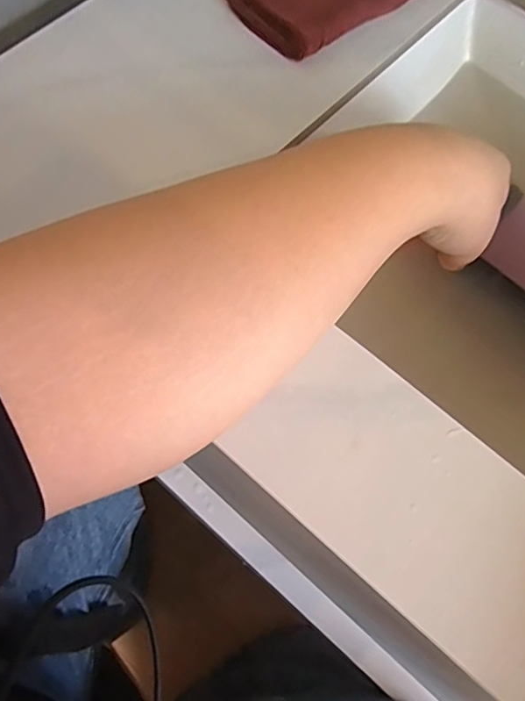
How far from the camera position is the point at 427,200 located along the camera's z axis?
11.11 inches

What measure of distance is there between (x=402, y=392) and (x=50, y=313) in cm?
17.4

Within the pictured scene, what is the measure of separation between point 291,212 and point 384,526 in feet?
0.494

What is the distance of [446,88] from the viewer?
1.539 ft

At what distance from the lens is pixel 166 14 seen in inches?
15.33

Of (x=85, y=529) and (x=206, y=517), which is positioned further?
(x=206, y=517)

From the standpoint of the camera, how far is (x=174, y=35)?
0.381m

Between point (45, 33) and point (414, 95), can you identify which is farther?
point (414, 95)

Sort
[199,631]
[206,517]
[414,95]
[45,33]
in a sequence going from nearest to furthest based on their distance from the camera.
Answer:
[45,33]
[414,95]
[206,517]
[199,631]

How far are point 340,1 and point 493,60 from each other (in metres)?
0.156

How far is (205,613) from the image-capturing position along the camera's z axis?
97.2 cm

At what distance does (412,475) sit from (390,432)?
23 millimetres

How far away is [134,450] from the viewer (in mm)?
229

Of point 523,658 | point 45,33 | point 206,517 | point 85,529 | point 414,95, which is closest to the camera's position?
point 523,658

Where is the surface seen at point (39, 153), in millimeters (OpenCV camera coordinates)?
(-134, -118, 342)

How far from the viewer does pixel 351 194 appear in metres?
0.262

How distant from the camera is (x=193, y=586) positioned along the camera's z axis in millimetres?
980

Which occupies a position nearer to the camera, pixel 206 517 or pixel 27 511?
pixel 27 511

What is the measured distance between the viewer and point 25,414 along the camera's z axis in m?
0.206

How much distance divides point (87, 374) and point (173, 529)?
2.748 feet

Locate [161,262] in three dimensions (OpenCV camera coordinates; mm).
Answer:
(-40, -34, 222)

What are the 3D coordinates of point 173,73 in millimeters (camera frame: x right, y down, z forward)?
(-57, -177, 369)

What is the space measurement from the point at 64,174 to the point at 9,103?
5.9 centimetres
